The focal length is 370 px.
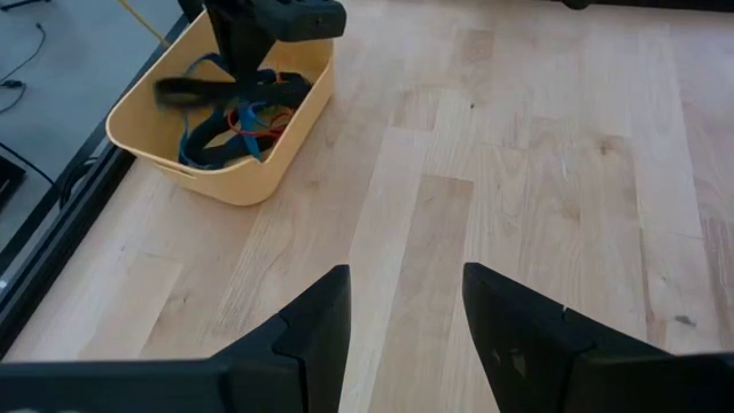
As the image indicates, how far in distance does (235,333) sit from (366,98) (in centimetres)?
26.2

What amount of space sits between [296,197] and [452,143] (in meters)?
0.158

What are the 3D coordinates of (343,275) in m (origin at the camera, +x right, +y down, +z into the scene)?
(-0.007, 0.017, 0.096)

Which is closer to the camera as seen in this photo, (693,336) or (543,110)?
(693,336)

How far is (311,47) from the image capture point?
0.375 meters

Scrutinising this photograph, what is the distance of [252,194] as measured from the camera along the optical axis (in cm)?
32.3

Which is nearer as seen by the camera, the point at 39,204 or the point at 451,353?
the point at 451,353

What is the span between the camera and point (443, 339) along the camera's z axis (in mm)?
275

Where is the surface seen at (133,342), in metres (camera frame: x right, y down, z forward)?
(-0.188, 0.105, 0.292)

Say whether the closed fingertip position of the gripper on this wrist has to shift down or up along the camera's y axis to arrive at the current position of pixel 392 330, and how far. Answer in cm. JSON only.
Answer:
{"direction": "down", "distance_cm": 7.2}

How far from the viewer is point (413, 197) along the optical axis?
1.098 ft

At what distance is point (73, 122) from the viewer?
5.260 ft

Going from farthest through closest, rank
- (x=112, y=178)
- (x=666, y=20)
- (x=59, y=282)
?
(x=666, y=20) > (x=112, y=178) > (x=59, y=282)

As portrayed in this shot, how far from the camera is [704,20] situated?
0.409m

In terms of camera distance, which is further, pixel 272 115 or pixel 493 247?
pixel 272 115

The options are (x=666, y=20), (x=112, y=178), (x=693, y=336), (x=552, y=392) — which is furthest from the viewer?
(x=666, y=20)

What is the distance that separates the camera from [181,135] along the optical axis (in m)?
0.357

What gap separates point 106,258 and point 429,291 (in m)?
0.287

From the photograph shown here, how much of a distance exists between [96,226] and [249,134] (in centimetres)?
16.7

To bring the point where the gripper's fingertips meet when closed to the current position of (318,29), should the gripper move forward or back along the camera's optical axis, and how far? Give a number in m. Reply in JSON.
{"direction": "forward", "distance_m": 0.128}

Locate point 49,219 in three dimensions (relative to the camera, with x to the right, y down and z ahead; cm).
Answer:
(-118.2, 3.5, 135.5)

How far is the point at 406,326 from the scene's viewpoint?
11.06 inches

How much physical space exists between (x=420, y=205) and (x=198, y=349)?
21.4 centimetres

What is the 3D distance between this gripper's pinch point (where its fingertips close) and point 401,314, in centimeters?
18.7

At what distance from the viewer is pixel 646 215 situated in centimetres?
30.7

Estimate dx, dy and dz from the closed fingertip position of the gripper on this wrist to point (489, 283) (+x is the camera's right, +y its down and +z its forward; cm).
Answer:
(1.8, -0.1, -2.1)

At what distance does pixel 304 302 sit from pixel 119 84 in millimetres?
2071
